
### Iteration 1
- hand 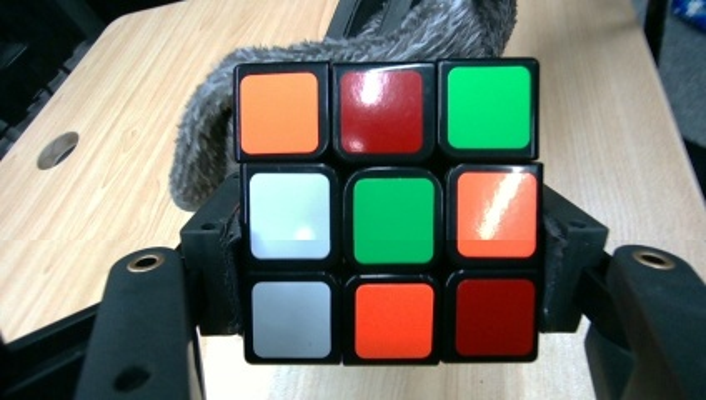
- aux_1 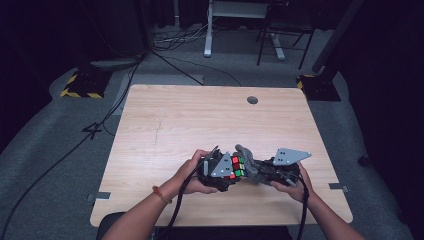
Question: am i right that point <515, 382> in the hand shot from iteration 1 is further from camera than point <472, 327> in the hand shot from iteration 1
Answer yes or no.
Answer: yes


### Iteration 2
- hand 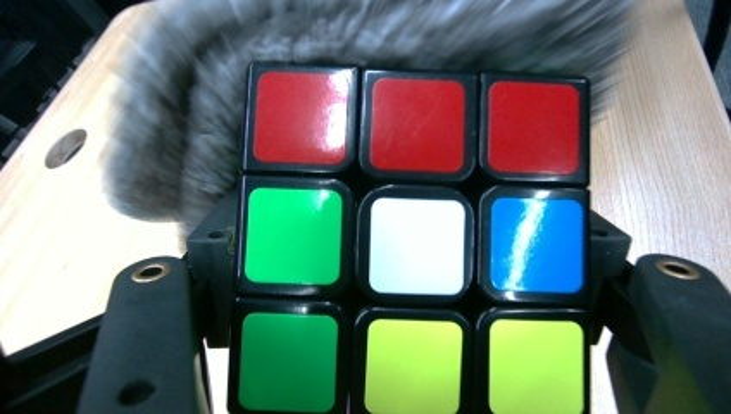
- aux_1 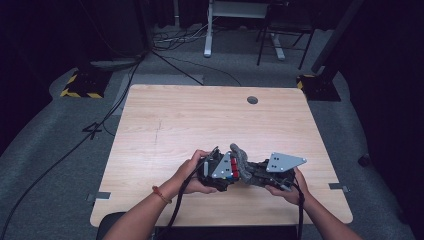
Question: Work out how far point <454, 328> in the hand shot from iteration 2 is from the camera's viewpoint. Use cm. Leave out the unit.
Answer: 6.8

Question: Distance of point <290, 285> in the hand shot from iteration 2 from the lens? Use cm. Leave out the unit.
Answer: 7.0

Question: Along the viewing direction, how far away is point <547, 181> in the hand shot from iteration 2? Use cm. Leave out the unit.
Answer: 7.0

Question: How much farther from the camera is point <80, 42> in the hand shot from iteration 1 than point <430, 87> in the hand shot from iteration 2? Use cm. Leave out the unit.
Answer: 158.4

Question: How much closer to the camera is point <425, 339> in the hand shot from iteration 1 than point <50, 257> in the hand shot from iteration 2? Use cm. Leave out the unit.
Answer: 21.5

